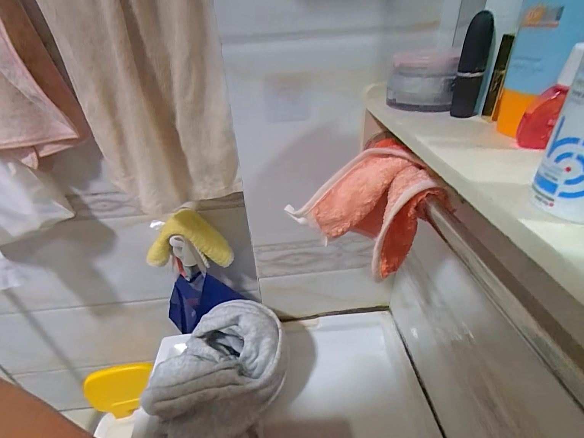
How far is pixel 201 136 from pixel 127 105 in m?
0.115

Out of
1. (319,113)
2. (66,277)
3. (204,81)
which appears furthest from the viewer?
(66,277)

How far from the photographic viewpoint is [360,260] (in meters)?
0.569

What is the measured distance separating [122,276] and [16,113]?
1.628ft

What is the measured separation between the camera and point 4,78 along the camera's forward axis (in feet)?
1.680

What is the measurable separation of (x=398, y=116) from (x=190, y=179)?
0.395 m

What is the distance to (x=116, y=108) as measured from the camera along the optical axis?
465 millimetres

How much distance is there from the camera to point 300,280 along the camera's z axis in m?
0.585

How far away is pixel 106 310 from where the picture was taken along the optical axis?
3.171 ft

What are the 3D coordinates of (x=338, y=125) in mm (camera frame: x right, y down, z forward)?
(64, -129, 418)

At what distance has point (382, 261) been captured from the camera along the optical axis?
292 millimetres

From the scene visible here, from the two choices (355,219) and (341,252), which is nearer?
(355,219)

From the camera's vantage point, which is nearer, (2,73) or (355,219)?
(355,219)

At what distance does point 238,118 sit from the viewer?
43.1 centimetres

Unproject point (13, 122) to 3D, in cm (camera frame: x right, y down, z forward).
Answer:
(-50.4, -17.4, 54.6)

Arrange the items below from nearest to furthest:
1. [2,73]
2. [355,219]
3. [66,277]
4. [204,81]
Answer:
[355,219] → [204,81] → [2,73] → [66,277]

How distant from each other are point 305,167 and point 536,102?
0.315 meters

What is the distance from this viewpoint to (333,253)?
1.825 ft

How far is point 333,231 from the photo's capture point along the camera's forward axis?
36.0 cm

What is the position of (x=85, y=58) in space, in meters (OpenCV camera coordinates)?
(-0.290, -0.226, 0.426)

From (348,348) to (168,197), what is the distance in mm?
461

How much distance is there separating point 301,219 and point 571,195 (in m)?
0.250

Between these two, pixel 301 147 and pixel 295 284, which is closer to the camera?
pixel 301 147
